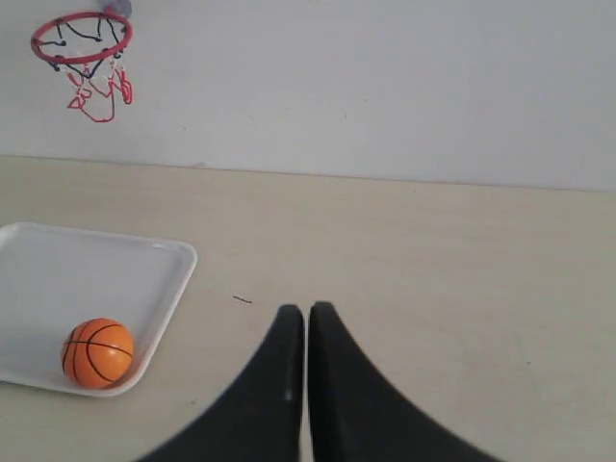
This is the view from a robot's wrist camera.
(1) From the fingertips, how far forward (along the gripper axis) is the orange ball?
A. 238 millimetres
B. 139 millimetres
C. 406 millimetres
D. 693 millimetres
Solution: A
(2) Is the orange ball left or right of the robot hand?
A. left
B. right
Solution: A
